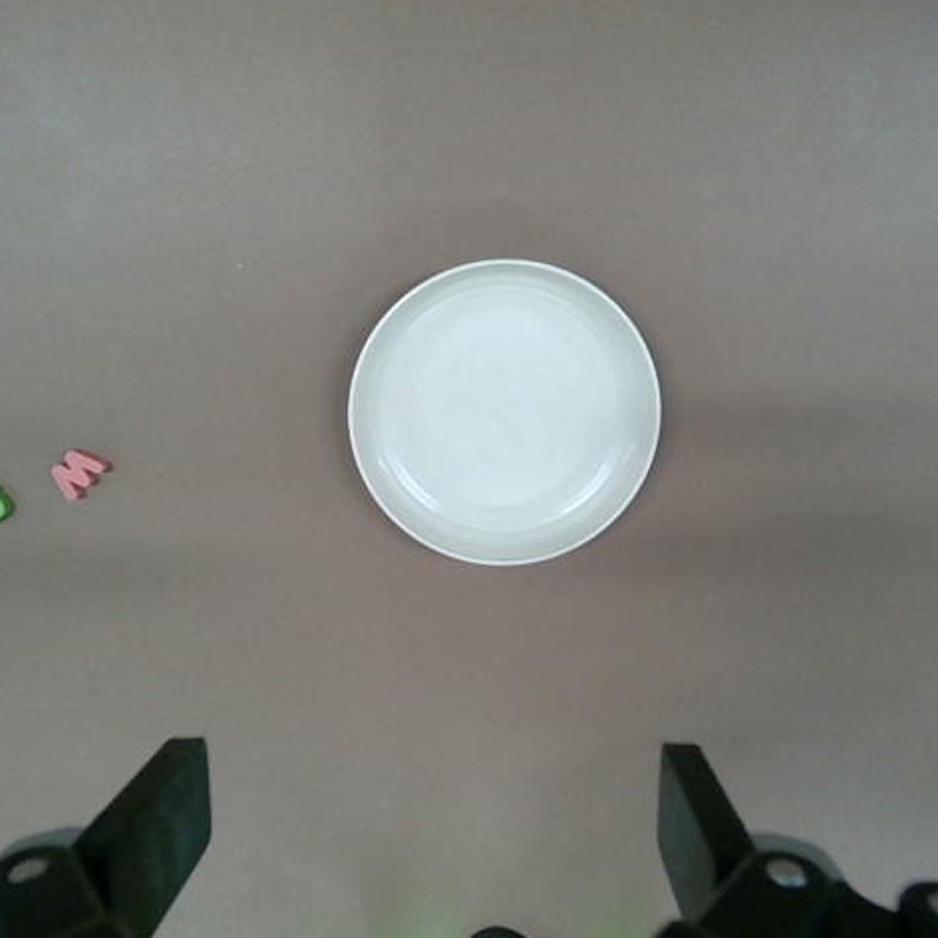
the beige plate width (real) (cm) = 19.9
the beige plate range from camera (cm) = 50.6
